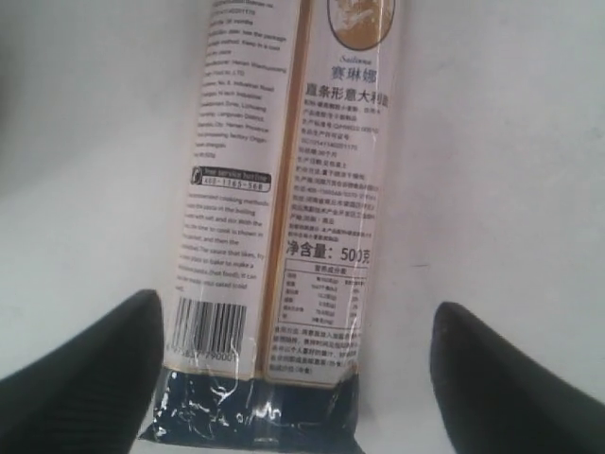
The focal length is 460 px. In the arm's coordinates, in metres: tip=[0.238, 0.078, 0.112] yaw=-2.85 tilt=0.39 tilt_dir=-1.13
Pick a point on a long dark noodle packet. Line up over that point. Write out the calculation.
Long dark noodle packet: at (285, 189)
Going straight down, the gripper lands at: (307, 289)
Error right in the picture ≈ -0.010 m
Error up in the picture ≈ 0.042 m
Picture right, in the arm's axes = (cos(yaw), sin(yaw)) = (cos(-2.85), sin(-2.85)) = (-0.958, -0.287)
Picture up, in the arm's axes = (-sin(yaw), cos(yaw)) = (0.287, -0.958)
Move = error right × picture right + error up × picture up = -0.010 × (-0.958, -0.287) + 0.042 × (0.287, -0.958) = (0.022, -0.037) m
New position = tip + move = (0.238, 0.078) + (0.022, -0.037) = (0.260, 0.041) m
Length of the move = √(0.022² + (-0.037)²) = 0.043 m
Lined up before moving (within 0.02 m)? 0.043 ≥ 0.02, so no
